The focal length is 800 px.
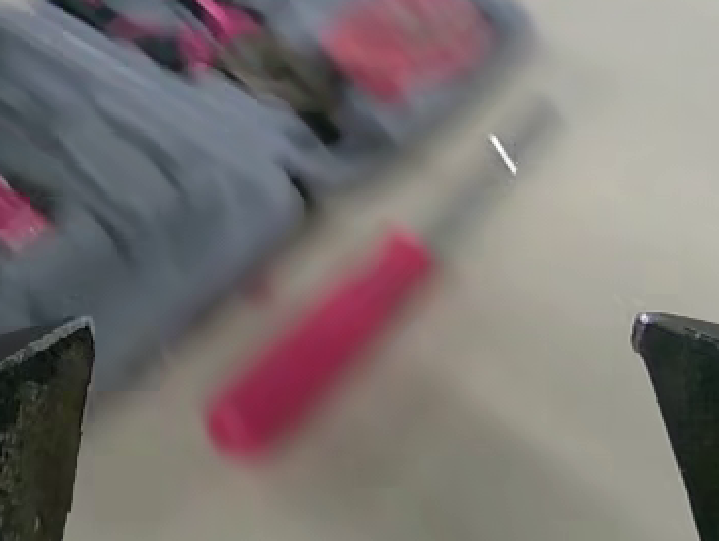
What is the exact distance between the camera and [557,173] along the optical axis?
281 millimetres

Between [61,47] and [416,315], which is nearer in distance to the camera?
[416,315]

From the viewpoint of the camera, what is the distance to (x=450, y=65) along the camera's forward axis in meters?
0.29

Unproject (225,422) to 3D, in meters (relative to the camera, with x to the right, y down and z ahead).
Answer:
(-0.036, 0.041, 0.211)

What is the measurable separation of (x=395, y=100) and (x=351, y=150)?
28mm

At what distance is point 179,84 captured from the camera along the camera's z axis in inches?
11.80

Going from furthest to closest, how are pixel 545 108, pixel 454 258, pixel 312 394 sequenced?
pixel 545 108 → pixel 454 258 → pixel 312 394

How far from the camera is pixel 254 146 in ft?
0.91

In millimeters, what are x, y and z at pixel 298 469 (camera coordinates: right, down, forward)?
(-17, 54, 215)

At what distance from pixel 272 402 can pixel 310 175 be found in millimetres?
87

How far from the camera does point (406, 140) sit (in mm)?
278

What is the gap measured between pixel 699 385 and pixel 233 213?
0.628 feet

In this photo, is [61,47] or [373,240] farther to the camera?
[61,47]

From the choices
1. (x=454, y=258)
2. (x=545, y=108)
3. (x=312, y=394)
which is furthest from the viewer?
(x=545, y=108)

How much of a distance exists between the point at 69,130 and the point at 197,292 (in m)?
0.10

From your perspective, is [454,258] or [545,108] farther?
[545,108]

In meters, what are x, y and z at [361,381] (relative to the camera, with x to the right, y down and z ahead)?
(0.000, 0.033, 0.233)

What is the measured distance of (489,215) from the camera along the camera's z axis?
0.887 feet

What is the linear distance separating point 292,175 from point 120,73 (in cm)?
9.2

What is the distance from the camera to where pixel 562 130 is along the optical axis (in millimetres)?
294

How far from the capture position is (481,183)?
279 mm

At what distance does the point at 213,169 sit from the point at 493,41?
115mm

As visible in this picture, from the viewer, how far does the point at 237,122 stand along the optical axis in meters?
0.28
